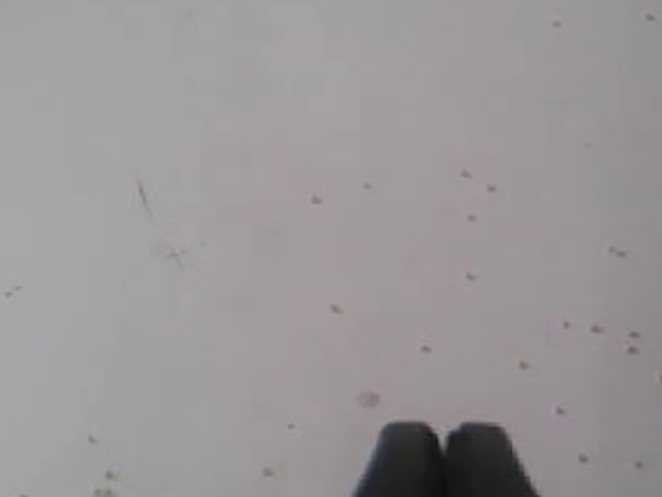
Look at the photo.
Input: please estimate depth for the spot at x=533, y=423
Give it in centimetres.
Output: Its depth is about 26.0 cm.
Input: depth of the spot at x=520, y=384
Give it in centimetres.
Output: 26.1 cm, roughly.
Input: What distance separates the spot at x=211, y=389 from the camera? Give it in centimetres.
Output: Estimated at 26.1 cm.
